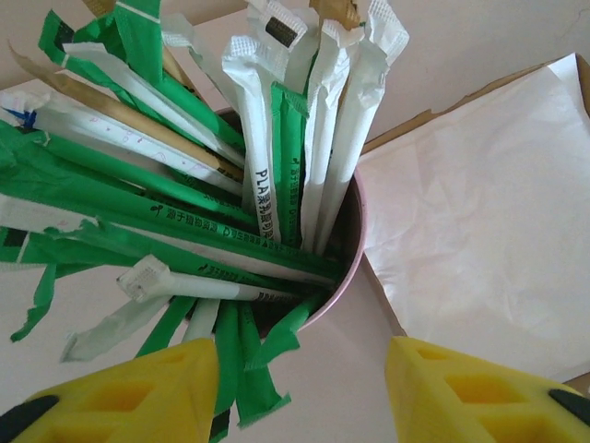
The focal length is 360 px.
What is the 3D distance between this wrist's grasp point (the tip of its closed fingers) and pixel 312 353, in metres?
0.21

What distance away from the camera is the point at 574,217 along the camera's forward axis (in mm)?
266

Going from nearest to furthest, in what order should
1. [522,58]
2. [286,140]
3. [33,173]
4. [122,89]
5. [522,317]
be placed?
1. [33,173]
2. [122,89]
3. [286,140]
4. [522,317]
5. [522,58]

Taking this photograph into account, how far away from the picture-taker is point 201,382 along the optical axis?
81mm

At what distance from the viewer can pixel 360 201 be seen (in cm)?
15.7

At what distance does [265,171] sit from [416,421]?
4.05 inches

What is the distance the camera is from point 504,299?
0.27 metres

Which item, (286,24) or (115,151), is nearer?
(286,24)

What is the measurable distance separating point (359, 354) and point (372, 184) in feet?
0.45

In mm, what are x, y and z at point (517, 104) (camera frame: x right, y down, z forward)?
(167, -87, 270)

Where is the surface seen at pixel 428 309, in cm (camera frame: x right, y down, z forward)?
(9.7, 6.5, 26.5)

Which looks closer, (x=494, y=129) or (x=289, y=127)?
(x=289, y=127)

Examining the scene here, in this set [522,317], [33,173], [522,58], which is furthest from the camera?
[522,58]

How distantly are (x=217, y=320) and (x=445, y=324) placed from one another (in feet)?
0.63

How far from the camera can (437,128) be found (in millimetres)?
276

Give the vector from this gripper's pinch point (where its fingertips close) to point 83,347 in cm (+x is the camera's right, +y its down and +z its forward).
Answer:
(-6.0, 0.0, 0.6)

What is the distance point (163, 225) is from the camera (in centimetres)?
12.5

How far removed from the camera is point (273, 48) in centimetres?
10.6

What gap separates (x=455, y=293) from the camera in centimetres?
26.6

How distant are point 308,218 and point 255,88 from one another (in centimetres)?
8.1

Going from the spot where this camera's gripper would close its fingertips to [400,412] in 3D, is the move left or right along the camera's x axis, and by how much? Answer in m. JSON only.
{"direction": "right", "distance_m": 0.023}

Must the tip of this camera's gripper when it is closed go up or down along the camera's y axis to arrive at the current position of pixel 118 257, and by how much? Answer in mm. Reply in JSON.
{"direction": "up", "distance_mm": 23}

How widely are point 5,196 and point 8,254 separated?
0.71 inches

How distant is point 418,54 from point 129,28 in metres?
0.30

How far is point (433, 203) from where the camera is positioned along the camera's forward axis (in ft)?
0.89

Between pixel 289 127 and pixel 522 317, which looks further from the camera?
pixel 522 317

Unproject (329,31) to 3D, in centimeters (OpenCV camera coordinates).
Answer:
(0.9, -5.2, 9.9)
